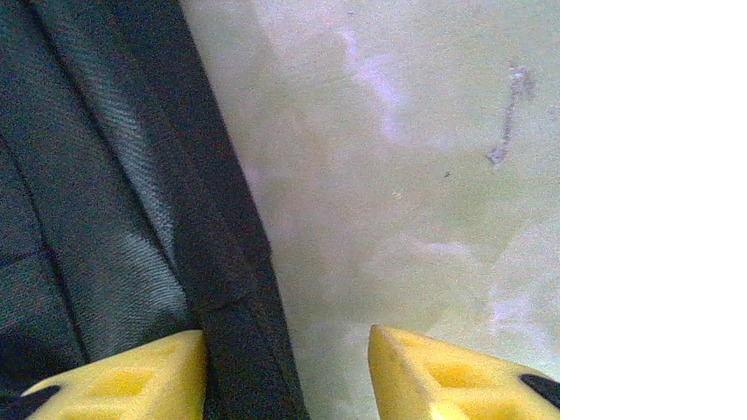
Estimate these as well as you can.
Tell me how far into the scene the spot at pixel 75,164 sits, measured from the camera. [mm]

111 millimeters

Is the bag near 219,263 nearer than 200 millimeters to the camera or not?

Yes

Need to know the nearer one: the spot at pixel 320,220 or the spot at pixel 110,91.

The spot at pixel 110,91

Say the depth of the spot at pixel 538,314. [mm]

96 millimeters

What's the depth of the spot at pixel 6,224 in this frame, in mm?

112 millimeters

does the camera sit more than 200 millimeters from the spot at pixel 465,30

No

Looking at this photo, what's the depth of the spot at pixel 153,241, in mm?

106 millimeters

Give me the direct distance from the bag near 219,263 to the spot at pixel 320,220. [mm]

46 millimeters

